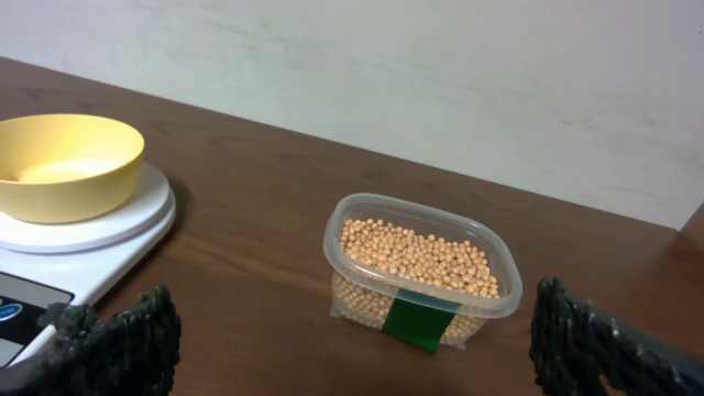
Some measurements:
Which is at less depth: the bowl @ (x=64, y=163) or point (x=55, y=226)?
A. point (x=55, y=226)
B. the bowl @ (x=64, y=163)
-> A
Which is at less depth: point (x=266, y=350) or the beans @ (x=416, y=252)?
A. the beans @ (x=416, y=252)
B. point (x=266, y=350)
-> B
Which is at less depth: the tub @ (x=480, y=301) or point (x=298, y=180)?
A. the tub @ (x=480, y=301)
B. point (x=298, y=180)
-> A
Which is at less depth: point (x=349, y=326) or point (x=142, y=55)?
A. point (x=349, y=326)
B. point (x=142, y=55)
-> A
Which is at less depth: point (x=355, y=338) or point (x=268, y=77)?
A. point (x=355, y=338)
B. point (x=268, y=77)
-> A
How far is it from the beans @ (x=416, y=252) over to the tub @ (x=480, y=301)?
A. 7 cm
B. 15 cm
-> A
